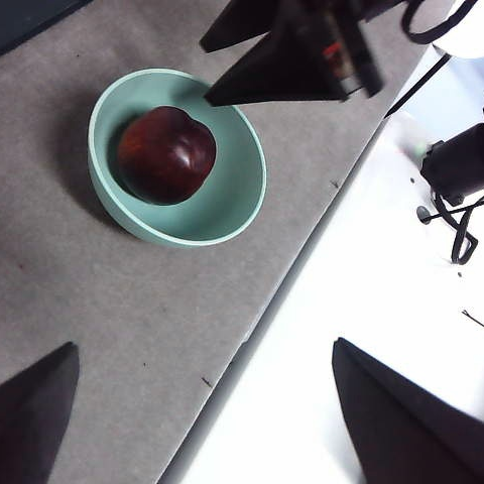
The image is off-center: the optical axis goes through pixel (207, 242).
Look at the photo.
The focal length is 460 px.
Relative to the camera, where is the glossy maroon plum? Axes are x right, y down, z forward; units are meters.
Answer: (-0.024, -0.057, 0.277)
